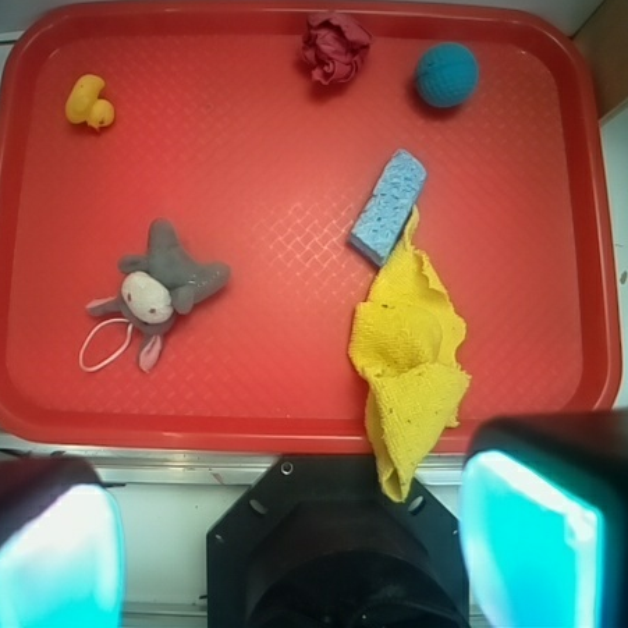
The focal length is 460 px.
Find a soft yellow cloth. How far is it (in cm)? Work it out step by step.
Position in the image: (408, 355)
Endpoints: (354, 367), (462, 342)
Span in the image = sqrt((462 - 354)^2 + (367 - 342)^2) = 111 px
Actual span ≈ 7.3 cm
Depth = focal length * actual span / span in the image = 460 * 7.3 / 111 = 30.3 cm
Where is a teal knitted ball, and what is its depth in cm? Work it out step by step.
Position in the image: (446, 74)
Endpoints: (446, 42), (446, 107)
Span in the image = 107 - 42 = 65 px
Actual span ≈ 4.2 cm
Depth = focal length * actual span / span in the image = 460 * 4.2 / 65 = 29.7 cm
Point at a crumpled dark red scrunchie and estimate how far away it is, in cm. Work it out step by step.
Position in the image: (336, 45)
Endpoints: (326, 85), (343, 14)
Span in the image = sqrt((343 - 326)^2 + (85 - 14)^2) = 73 px
Actual span ≈ 4.4 cm
Depth = focal length * actual span / span in the image = 460 * 4.4 / 73 = 27.7 cm
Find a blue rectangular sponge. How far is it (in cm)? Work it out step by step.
Position in the image: (389, 206)
Endpoints: (364, 254), (413, 156)
Span in the image = sqrt((413 - 364)^2 + (254 - 156)^2) = 110 px
Actual span ≈ 7.1 cm
Depth = focal length * actual span / span in the image = 460 * 7.1 / 110 = 29.7 cm
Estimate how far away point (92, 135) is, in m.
0.313
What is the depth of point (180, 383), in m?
0.296
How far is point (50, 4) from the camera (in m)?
0.315
